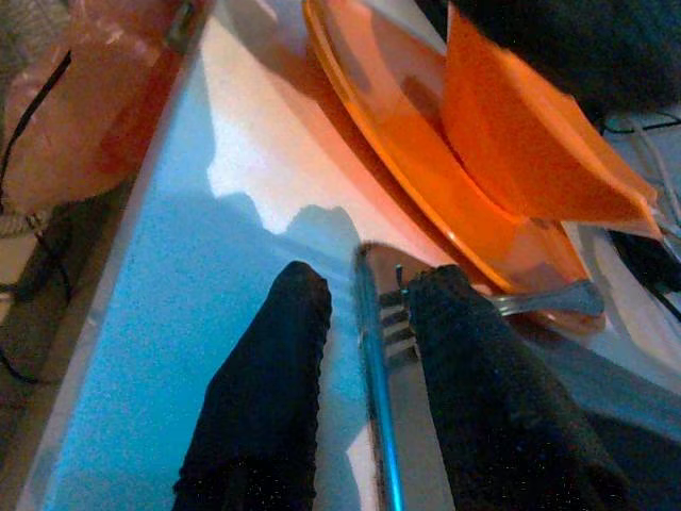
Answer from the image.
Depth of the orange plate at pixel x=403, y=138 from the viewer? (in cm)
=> I'd estimate 22.3 cm.
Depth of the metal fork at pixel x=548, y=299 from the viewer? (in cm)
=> Somewhere near 19.4 cm.
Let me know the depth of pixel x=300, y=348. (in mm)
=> The depth is 71 mm.
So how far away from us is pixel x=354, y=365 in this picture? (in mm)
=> Somewhere near 119 mm.
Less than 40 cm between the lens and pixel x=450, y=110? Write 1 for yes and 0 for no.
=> 1
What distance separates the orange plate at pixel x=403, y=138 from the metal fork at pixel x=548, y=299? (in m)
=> My estimate is 0.106 m.
